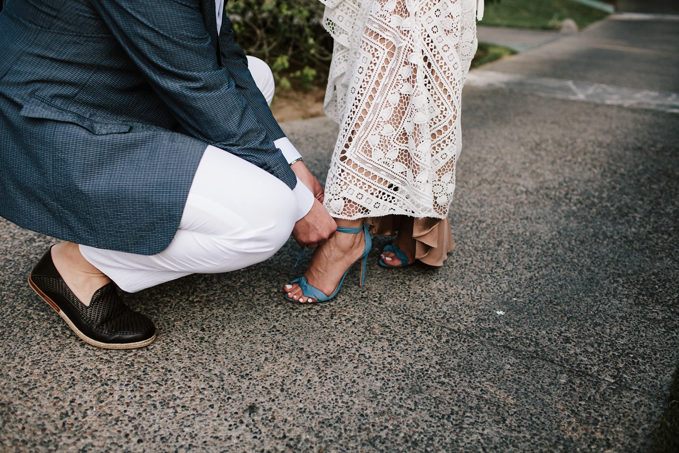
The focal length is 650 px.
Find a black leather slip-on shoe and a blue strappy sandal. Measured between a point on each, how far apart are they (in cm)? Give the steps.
Black leather slip-on shoe: pixel (95, 316), depth ≈ 126.4 cm
Blue strappy sandal: pixel (320, 293), depth ≈ 144.3 cm
Offset in the image plane ≈ 43.6 cm
Depth offset = 144.3 - 126.4 = 17.9 cm
Total distance = √(offset in the image plane² + depth offset²) = √(43.6² + 17.9²) = 47.1 cm
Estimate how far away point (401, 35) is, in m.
1.31
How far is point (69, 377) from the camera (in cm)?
120.3
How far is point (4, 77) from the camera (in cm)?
108.8
